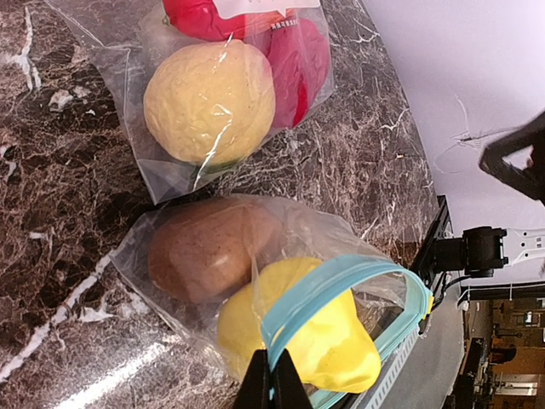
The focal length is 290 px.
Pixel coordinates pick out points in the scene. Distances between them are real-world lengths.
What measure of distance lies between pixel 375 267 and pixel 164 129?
0.117m

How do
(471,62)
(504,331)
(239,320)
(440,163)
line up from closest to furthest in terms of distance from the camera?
(239,320) → (471,62) → (440,163) → (504,331)

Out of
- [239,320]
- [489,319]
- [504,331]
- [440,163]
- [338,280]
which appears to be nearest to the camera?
[338,280]

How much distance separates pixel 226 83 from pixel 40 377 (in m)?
0.191

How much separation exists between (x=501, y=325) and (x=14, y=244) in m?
5.206

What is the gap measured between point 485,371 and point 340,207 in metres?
4.172

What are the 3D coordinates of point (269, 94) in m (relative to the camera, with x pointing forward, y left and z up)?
(0.156, -0.002, 0.063)

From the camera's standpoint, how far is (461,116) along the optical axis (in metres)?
0.530

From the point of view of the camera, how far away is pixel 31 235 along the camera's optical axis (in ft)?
0.406

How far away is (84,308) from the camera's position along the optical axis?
0.137 metres

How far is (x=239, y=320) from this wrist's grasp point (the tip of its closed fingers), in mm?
33

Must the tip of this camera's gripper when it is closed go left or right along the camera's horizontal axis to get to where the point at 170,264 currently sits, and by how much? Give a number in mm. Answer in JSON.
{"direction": "left", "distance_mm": 46}

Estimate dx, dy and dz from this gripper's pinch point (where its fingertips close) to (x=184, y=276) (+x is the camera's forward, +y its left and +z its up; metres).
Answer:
(0.034, 0.039, 0.022)

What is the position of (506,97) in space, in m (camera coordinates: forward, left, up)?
(0.446, -0.516, 0.231)

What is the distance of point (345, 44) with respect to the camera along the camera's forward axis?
39.2cm

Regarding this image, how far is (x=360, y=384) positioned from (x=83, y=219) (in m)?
0.173

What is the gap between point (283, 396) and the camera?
2.49 inches

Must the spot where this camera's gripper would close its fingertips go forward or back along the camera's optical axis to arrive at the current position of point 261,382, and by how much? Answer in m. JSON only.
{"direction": "back", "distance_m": 0.023}

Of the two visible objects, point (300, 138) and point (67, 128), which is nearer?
point (67, 128)

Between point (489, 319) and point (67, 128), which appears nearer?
point (67, 128)

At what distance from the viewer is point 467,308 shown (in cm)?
66.5

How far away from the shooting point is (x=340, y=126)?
33.6 cm

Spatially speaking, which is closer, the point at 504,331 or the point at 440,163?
the point at 440,163

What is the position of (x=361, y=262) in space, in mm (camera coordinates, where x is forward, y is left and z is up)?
(88, -31, -18)

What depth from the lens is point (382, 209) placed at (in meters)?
0.378

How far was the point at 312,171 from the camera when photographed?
28.6 cm

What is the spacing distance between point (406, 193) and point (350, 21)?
31.7 centimetres
